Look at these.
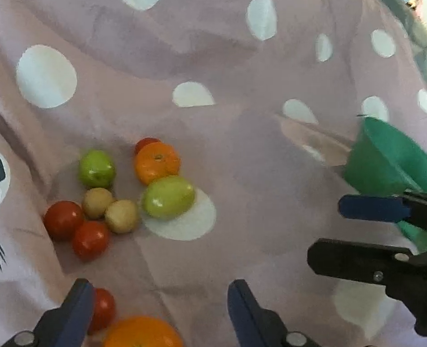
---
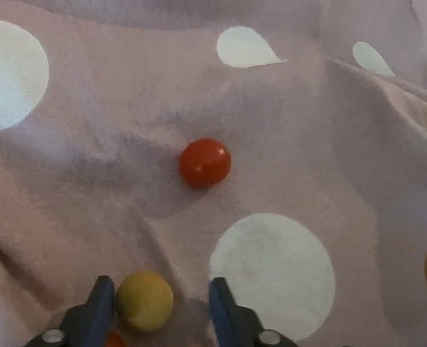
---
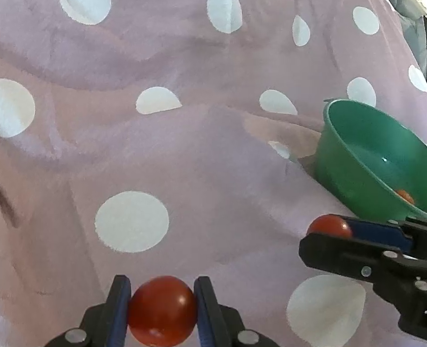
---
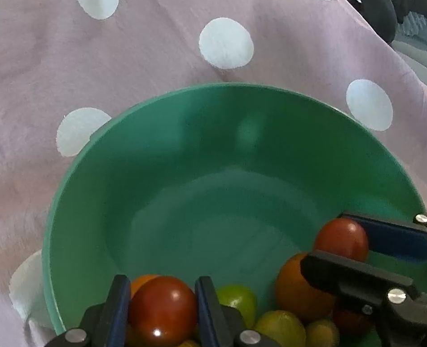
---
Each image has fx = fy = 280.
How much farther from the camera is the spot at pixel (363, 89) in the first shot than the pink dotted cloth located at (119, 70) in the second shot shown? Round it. 36 cm
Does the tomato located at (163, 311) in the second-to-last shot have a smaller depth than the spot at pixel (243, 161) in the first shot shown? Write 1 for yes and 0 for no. 1
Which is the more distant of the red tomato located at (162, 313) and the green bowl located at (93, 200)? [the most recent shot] the green bowl
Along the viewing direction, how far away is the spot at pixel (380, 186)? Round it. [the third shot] 21 cm
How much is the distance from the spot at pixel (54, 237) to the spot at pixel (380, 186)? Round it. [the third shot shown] 30 cm
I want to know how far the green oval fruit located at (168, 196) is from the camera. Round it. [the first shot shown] 22 cm
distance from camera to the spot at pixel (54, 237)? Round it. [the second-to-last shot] 21 cm
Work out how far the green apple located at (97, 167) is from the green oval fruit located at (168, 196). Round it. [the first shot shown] 7 cm
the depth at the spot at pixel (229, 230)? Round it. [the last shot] 20 cm
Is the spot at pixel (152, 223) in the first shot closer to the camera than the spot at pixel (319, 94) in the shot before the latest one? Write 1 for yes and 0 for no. 1
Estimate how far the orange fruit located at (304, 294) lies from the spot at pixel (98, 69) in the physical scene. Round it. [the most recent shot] 30 cm
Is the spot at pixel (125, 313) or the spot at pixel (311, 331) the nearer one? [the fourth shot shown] the spot at pixel (125, 313)
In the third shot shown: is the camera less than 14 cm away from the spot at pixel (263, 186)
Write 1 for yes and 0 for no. 0
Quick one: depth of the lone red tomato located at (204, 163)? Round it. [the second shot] 15 cm
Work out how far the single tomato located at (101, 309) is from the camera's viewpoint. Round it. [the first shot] 14 cm
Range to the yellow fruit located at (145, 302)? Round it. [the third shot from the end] 10 cm
